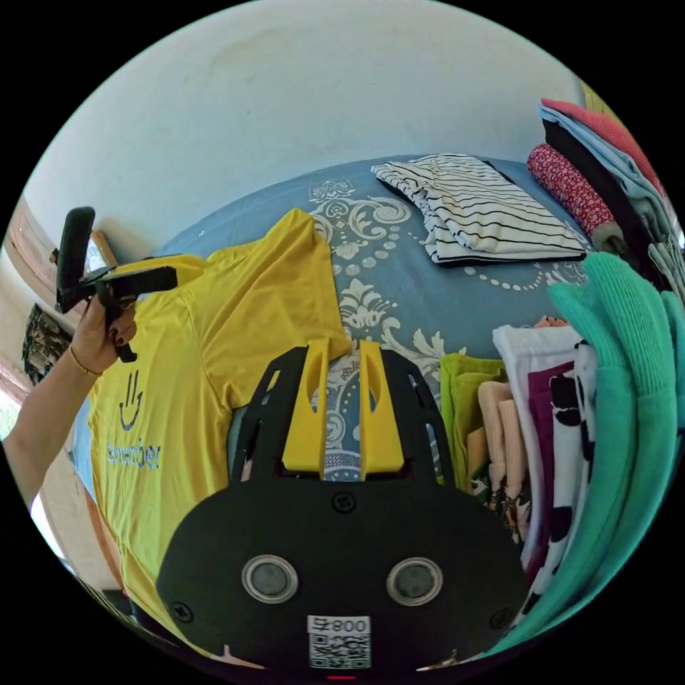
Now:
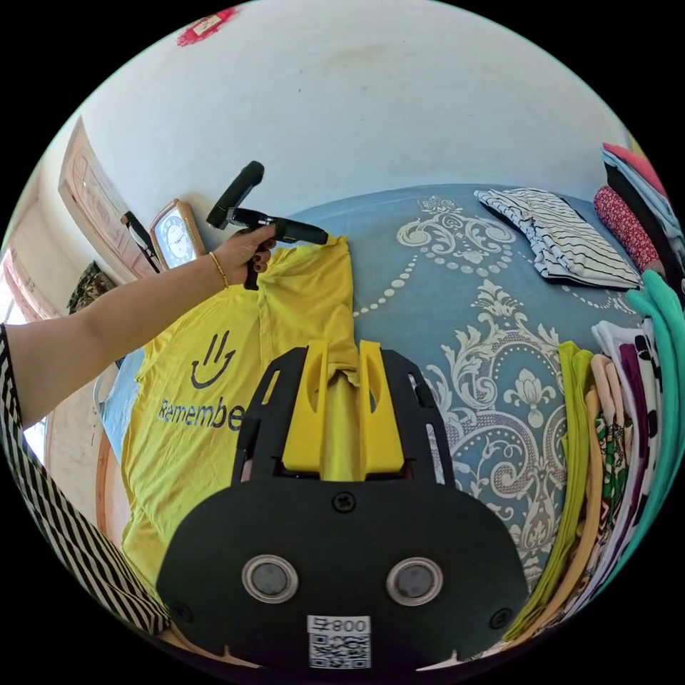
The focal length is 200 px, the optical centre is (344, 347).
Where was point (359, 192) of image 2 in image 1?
[256, 188]
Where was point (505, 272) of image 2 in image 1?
[383, 263]
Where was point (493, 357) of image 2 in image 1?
[344, 385]
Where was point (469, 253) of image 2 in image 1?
[343, 247]
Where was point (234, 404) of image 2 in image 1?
[147, 445]
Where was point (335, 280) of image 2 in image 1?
[207, 306]
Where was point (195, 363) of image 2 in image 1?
[121, 405]
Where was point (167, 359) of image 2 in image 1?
[104, 402]
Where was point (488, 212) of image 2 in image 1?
[384, 189]
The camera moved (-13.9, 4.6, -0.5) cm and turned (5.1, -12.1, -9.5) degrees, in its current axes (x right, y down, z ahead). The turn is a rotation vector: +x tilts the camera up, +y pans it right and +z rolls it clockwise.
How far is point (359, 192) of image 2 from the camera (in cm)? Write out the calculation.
In image 1: (256, 188)
Lens distortion: too large to triangulate
Estimated depth: about 57.3 cm
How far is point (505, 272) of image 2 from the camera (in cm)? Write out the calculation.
In image 1: (383, 263)
Lens distortion: too large to triangulate
Estimated depth: about 24.7 cm
